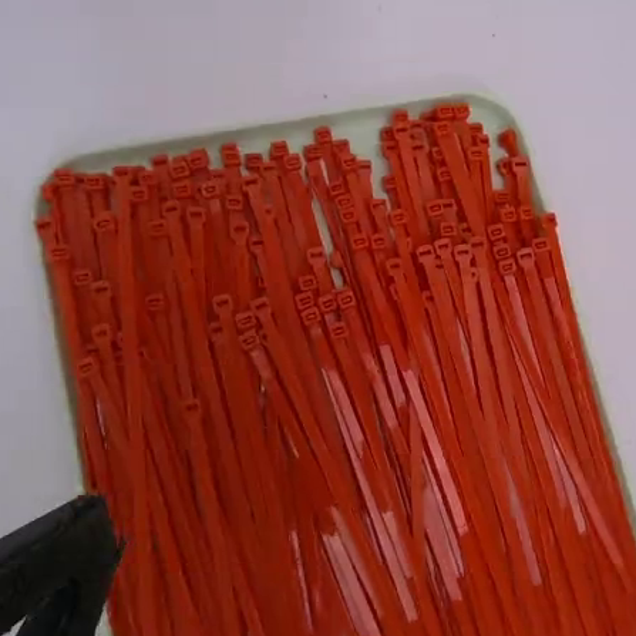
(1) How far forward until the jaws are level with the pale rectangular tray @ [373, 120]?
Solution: Around 26.1 cm forward.
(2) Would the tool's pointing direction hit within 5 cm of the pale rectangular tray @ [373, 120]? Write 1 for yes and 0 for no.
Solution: 1
